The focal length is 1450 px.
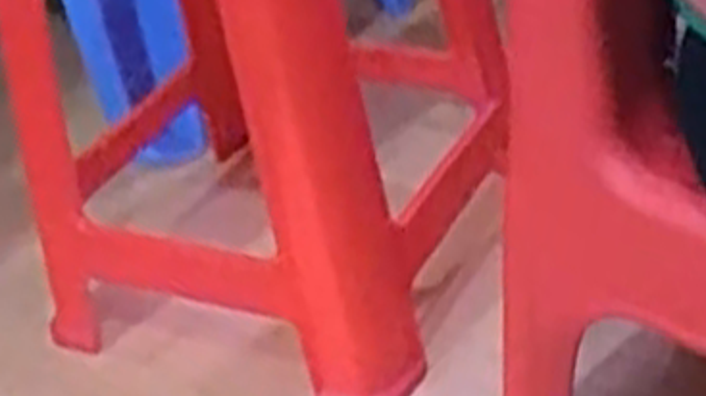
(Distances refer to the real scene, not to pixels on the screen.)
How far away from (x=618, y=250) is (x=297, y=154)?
0.261m

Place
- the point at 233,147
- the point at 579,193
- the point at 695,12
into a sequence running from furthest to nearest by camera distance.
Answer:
1. the point at 233,147
2. the point at 579,193
3. the point at 695,12

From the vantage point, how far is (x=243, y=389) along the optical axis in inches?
47.72

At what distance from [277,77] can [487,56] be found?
10.63 inches

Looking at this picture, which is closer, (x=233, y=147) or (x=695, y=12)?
(x=695, y=12)

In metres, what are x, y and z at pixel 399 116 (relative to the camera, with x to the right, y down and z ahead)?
(0.044, -0.078, 1.393)

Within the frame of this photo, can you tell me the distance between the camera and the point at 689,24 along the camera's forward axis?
2.507 feet

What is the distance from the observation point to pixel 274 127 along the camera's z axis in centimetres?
103.6

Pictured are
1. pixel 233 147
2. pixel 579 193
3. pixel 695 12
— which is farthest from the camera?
pixel 233 147

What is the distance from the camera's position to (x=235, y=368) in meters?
1.238

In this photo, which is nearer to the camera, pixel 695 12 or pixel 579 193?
pixel 695 12

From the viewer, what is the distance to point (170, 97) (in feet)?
4.605

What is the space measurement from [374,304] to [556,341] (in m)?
0.170

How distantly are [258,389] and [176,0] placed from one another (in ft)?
1.196

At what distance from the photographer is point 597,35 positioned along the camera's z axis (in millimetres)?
836

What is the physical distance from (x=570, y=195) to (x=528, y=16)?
0.118 m

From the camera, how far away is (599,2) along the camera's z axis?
0.822m

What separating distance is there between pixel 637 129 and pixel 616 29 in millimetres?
64

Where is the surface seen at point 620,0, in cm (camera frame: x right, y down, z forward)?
(15.0, -11.1, 80.4)

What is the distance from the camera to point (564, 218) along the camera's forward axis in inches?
36.66

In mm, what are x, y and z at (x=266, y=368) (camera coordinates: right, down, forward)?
(-70, 140, 1227)

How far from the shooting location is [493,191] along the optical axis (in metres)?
1.272
